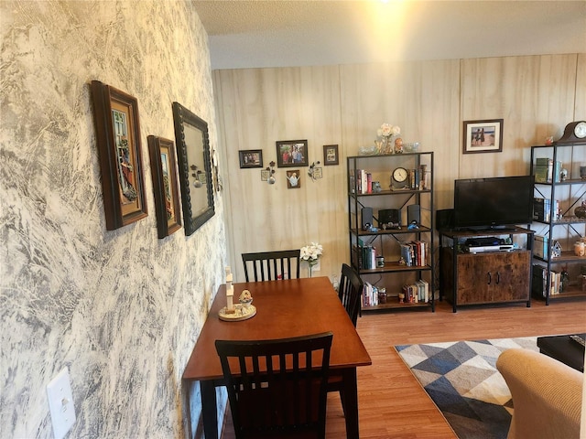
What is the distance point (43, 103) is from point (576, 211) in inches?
195

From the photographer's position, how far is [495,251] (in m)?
3.87

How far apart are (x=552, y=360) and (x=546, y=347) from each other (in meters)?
1.03

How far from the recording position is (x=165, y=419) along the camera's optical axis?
1304 millimetres

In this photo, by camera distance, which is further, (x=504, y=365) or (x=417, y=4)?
(x=417, y=4)

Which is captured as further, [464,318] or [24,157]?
[464,318]

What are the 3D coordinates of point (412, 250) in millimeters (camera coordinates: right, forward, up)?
(1326, 3994, -340)

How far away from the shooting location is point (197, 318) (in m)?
1.95

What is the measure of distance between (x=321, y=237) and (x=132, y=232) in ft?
10.5

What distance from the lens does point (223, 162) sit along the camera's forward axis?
4.02m

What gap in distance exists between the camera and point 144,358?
116cm

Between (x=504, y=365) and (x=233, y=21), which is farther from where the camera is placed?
(x=233, y=21)

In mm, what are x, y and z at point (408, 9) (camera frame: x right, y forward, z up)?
(849, 2637, 1540)

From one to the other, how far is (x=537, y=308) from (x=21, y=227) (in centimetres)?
466

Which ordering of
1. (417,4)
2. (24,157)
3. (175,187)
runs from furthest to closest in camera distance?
(417,4) > (175,187) > (24,157)

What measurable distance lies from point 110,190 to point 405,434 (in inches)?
86.6

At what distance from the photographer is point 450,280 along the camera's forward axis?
4062mm

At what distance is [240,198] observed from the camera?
4.10 metres

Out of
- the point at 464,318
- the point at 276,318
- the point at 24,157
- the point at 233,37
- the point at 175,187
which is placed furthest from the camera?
the point at 464,318

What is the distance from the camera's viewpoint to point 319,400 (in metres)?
1.63

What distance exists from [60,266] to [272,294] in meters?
1.83

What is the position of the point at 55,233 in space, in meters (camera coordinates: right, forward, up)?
(-0.48, 0.73, -0.03)

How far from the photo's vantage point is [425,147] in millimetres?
4082
